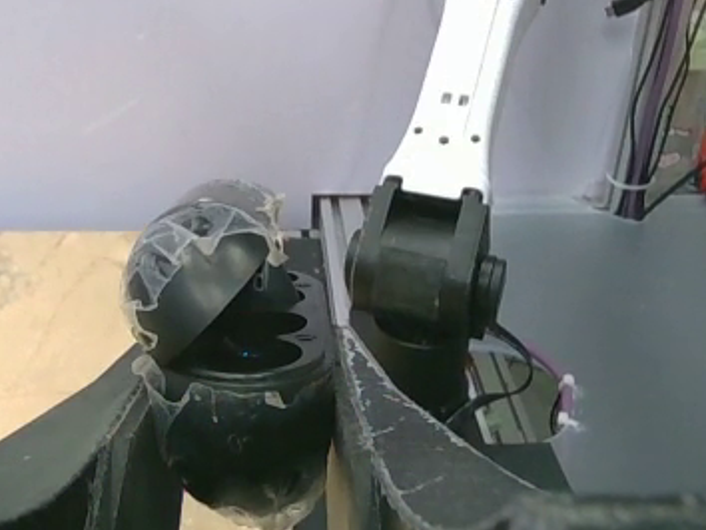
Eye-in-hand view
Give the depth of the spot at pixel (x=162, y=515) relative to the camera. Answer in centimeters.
10.6
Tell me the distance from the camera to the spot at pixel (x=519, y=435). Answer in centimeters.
50.0
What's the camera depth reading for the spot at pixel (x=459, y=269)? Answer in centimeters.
42.3
